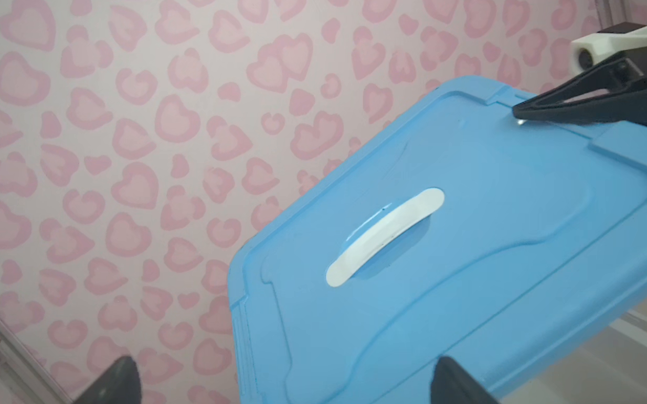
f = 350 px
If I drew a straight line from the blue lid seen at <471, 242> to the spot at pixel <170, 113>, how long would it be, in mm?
471 mm
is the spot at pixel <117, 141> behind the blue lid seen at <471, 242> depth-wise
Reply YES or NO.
YES
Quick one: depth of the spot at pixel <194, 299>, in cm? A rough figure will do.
61 cm
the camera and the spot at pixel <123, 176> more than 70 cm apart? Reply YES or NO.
NO
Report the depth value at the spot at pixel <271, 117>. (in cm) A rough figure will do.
58 cm
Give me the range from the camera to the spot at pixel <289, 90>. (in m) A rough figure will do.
0.58 m
